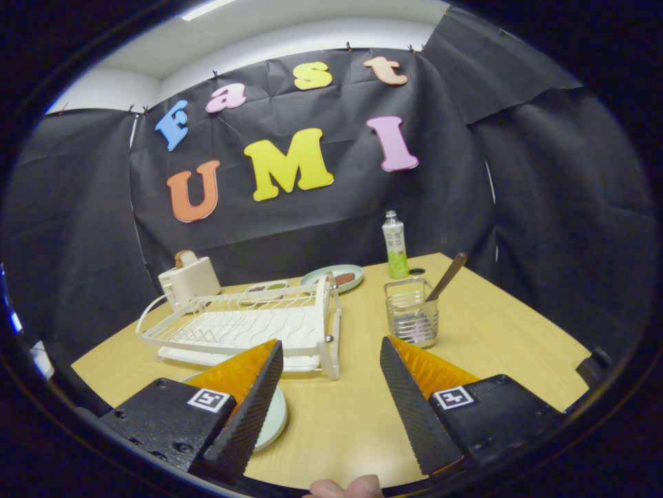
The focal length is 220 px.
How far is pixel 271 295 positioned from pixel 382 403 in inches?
15.88

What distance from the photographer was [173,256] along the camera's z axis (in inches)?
36.07

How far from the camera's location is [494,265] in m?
0.900

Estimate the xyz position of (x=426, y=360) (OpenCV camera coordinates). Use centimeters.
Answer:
(5.3, 7.1, 10.1)

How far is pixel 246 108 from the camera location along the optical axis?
82.1 cm

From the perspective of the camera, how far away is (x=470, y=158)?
80.2 centimetres

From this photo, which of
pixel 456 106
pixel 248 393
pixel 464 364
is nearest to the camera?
pixel 248 393

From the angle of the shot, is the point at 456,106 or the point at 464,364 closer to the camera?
the point at 464,364

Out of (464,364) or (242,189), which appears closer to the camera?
(464,364)

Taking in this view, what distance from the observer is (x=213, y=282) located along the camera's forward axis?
74.5cm

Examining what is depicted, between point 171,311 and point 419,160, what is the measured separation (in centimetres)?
125.5

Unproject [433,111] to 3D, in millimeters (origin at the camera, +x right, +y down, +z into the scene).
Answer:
(487, -764, 779)

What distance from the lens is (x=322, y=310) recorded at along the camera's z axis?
297 millimetres

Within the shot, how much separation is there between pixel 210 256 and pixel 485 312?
1056 mm

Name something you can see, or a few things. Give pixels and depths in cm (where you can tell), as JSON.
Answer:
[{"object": "basket", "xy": [412, 312], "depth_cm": 29.4}, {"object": "empty dish rack", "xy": [242, 325], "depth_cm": 46.5}, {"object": "plate", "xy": [271, 421]}, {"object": "worktop", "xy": [505, 325], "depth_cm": 27.5}, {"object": "spoon", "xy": [446, 277], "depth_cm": 27.7}]

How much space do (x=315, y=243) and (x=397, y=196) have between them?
41.8 cm

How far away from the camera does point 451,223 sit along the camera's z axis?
35.01 inches

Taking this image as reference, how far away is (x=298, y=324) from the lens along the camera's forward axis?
1.435 feet
